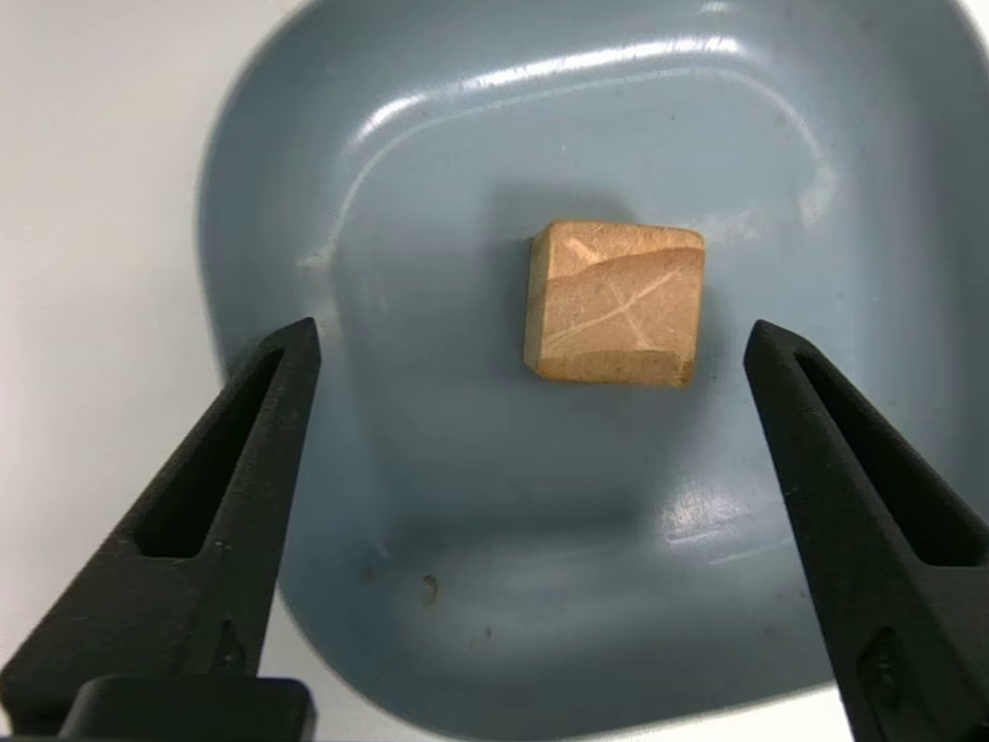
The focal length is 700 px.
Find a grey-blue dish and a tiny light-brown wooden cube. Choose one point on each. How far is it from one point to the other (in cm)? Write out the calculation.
Grey-blue dish: pixel (906, 198), depth ≈ 13.4 cm
Tiny light-brown wooden cube: pixel (616, 302), depth ≈ 11.7 cm
Gap in the image plane ≈ 6.3 cm
Depth gap = 13.4 - 11.7 = 1.7 cm
Total distance = √(gap in the image plane² + depth gap²) = √(6.3² + 1.7²) = 6.5 cm
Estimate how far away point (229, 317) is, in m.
0.128
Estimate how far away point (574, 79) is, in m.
0.136
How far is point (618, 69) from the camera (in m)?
0.136
